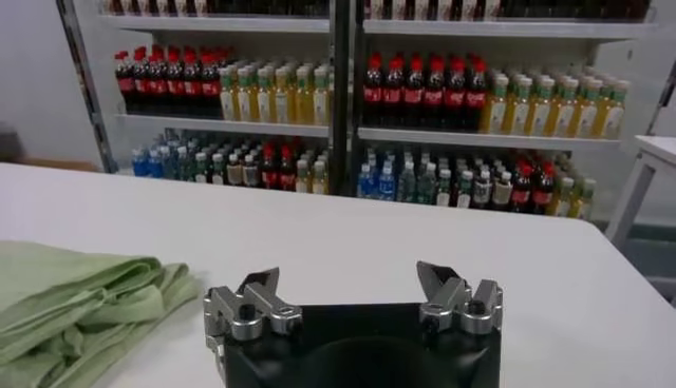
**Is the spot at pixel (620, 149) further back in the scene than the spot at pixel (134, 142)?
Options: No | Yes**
No

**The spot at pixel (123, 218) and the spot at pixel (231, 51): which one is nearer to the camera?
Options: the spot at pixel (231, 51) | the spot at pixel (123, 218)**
the spot at pixel (123, 218)

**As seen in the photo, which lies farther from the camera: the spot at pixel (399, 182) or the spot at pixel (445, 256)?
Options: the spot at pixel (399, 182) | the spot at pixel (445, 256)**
the spot at pixel (399, 182)

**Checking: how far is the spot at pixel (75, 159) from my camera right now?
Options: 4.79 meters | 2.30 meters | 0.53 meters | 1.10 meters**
2.30 meters

